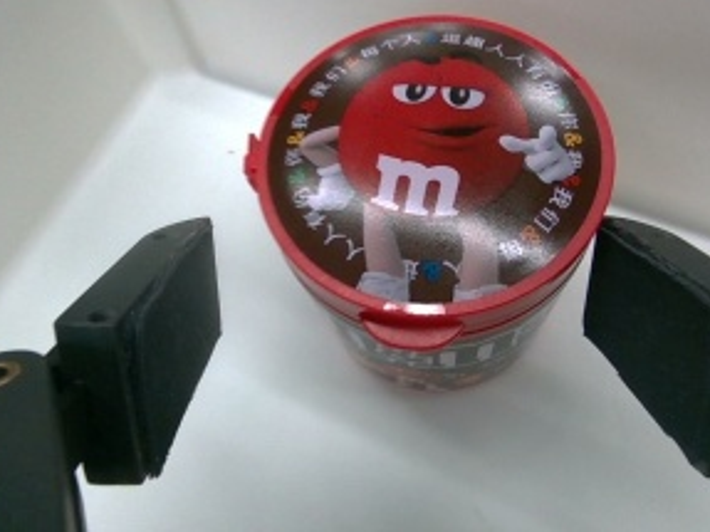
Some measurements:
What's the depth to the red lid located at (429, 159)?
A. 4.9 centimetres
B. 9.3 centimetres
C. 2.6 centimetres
B. 9.3 centimetres
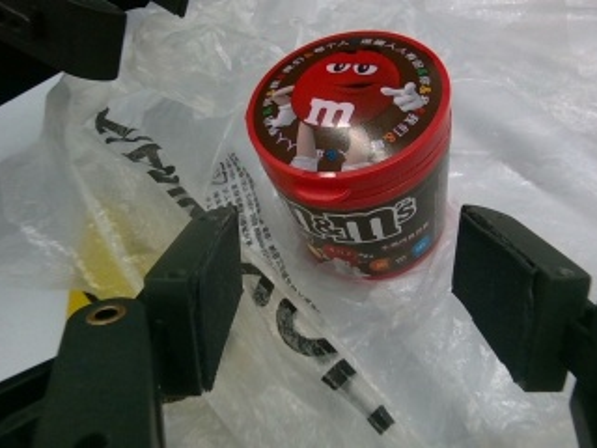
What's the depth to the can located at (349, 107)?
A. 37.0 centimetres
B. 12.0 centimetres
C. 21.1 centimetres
B. 12.0 centimetres
